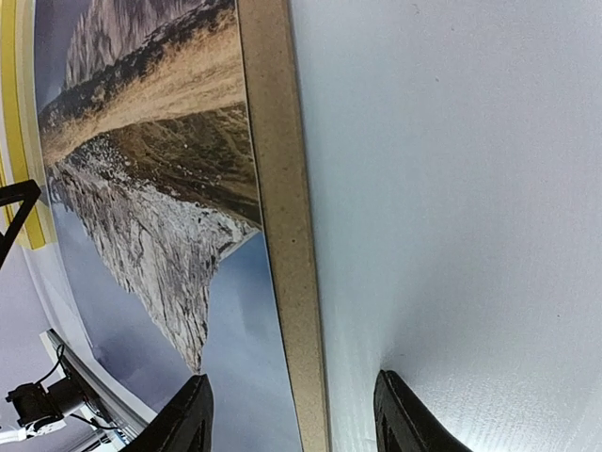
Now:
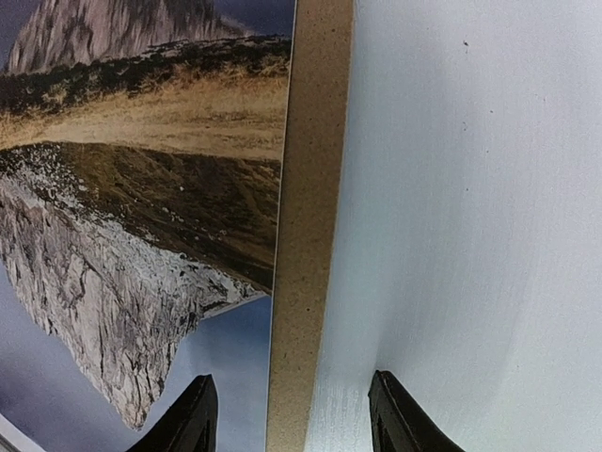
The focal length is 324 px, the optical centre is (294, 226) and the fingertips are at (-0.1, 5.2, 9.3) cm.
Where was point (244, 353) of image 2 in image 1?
[255, 290]
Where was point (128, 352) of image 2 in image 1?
[179, 299]
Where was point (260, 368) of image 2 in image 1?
[269, 303]
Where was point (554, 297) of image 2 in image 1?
out of view
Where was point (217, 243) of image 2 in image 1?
[217, 188]
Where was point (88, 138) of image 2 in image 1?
[124, 123]
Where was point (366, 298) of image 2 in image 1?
[348, 223]
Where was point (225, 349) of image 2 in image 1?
[241, 287]
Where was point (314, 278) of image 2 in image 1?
[292, 207]
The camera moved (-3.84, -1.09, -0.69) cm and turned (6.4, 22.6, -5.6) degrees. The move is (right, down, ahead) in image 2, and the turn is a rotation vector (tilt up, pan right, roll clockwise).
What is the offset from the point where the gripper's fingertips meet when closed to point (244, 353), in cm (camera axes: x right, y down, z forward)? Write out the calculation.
In image 1: (255, 290)
Lens distortion: small
Without the rotation = (255, 290) rotated by (-6.4, -22.6, 5.6) degrees = (98, 330)
Parallax in x = 98 - 244 = -146 px
Pixels from centre = 98 - 294 = -196 px
Depth = (focal length * move right - pixels from centre * move ahead) / parallax = (324 * (-3.84) - (-196) * (-0.69)) / (-146) = (-1244.16 - 135.24) / (-146) = -1379.4 / (-146) = 9.4 cm
Right of the camera: about -1.6 cm
Down from the camera: about 3.9 cm
From the fingertips = (right, down, depth) - fingertips = (-1.6, 3.9, 9.4) - (-0.1, 5.2, 9.3) = (-1.5, -1.3, 0.1) cm
Between the fingers? maybe
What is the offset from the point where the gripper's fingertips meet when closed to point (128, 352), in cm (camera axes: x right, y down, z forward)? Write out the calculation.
In image 1: (179, 299)
Lens distortion: too large to triangulate
Depth by eye: about 11.0 cm
Right of the camera: about -6.6 cm
Down from the camera: about 5.0 cm
From the fingertips = (right, down, depth) - fingertips = (-6.6, 5.0, 11.0) - (-0.1, 5.2, 9.3) = (-6.5, -0.2, 1.7) cm
Between the fingers? no
